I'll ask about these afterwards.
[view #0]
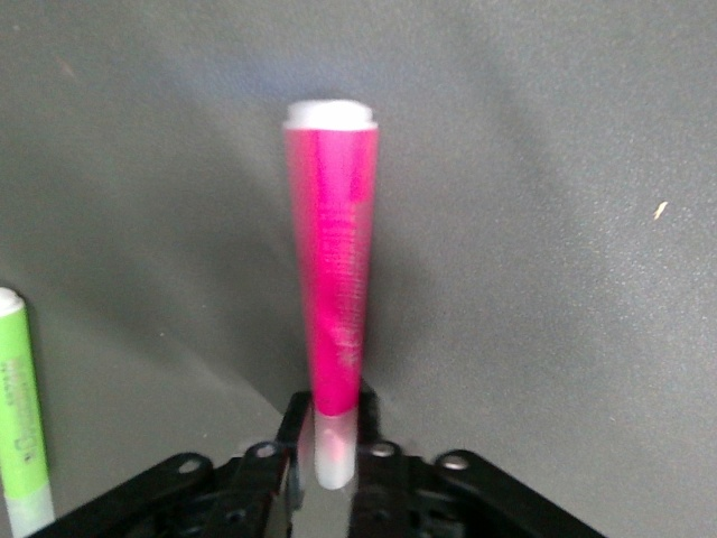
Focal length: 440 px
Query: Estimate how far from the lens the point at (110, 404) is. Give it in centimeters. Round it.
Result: 17 cm
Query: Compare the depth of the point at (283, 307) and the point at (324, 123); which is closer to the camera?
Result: The point at (324, 123)
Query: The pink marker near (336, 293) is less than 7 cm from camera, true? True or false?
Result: False
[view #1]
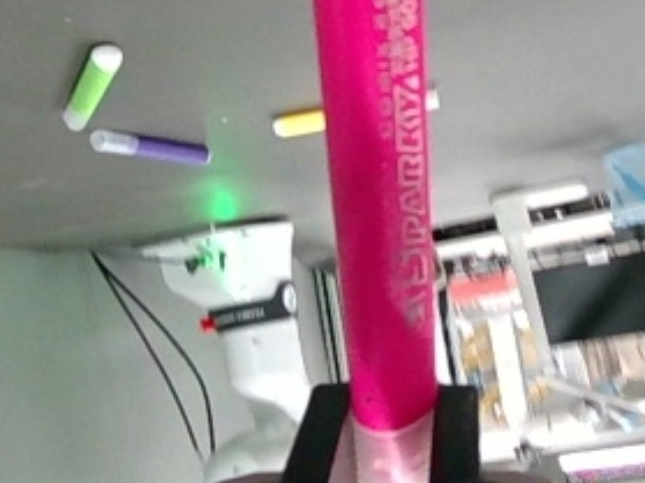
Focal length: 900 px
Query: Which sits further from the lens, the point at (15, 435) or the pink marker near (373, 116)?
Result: The point at (15, 435)
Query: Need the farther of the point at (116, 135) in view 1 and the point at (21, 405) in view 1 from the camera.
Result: The point at (21, 405) in view 1
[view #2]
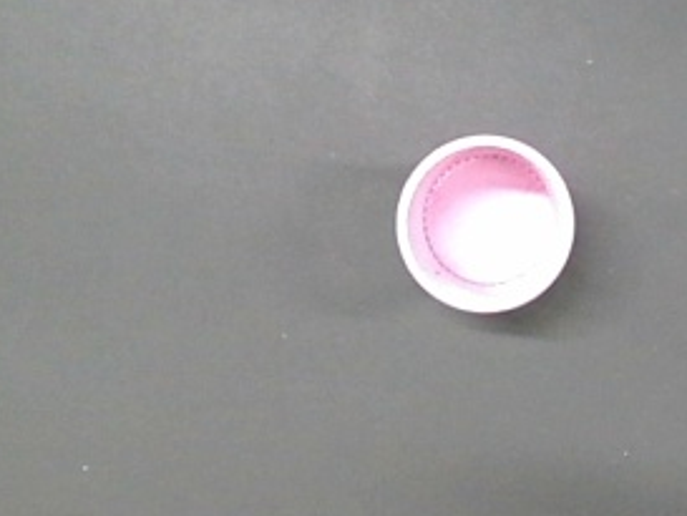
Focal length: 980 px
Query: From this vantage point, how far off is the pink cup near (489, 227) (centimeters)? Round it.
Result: 57 cm
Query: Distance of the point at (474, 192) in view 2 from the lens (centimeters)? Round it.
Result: 57 cm
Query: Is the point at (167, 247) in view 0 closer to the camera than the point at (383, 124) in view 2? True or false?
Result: True
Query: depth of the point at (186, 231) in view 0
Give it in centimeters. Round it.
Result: 14 cm
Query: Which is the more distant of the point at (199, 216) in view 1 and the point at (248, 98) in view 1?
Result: The point at (199, 216) in view 1
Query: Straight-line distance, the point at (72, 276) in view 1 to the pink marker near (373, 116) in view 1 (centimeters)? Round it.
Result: 120 cm
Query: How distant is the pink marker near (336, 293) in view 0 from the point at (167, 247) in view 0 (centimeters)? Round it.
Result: 6 cm
